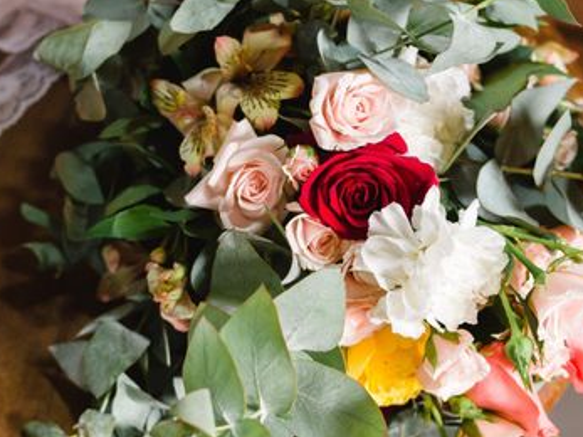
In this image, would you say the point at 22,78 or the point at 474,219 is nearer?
the point at 474,219

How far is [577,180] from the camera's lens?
0.69 meters

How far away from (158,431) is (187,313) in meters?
0.10

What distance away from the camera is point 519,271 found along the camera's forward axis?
0.60 m

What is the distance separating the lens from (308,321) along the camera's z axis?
0.56 meters

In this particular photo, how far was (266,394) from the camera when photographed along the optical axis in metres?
0.56

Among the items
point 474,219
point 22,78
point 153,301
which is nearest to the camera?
point 474,219

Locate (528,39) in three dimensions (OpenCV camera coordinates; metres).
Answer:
(0.18, -0.14, 0.86)

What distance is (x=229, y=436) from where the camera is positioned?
1.85ft

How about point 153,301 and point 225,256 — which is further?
point 153,301

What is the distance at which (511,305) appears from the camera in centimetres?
61

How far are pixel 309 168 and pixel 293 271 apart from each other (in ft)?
0.19

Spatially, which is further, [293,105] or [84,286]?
[84,286]

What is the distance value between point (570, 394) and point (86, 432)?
0.88m

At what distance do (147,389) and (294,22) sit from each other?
0.25 meters

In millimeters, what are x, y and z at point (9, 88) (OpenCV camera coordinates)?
(-224, -103, 866)

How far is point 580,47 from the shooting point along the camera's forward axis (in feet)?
3.69

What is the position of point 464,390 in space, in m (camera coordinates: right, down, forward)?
(0.10, 0.10, 0.61)

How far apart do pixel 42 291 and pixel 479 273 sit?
36 cm

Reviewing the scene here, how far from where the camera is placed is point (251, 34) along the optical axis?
65 cm

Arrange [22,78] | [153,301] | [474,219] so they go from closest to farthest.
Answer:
1. [474,219]
2. [153,301]
3. [22,78]

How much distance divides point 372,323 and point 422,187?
3.2 inches

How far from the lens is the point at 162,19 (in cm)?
72
